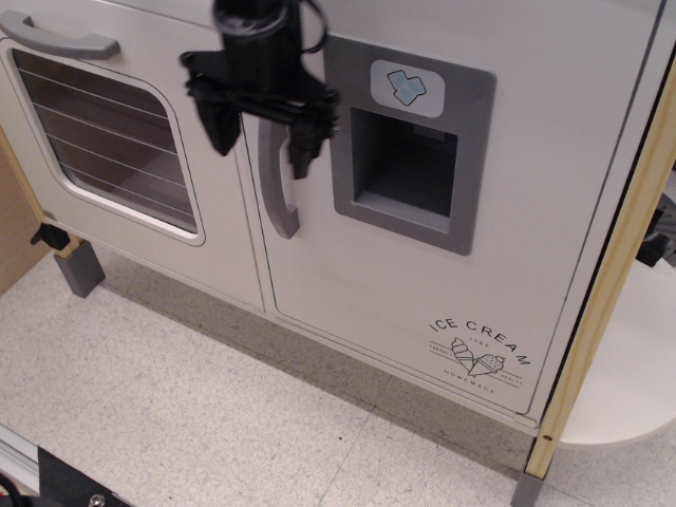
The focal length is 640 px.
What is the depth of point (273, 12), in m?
0.338
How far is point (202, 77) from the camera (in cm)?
39.7
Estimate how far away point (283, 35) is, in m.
0.361
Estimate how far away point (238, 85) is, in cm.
37.7
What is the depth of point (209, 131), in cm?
41.9
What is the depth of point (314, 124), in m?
0.380
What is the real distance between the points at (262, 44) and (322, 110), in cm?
5.9
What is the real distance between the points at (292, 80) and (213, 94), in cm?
5.3
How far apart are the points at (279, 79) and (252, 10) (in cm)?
5.4
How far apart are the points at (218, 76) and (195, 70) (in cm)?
1.6
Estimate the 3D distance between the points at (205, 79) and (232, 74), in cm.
3.3
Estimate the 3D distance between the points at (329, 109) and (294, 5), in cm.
6.0
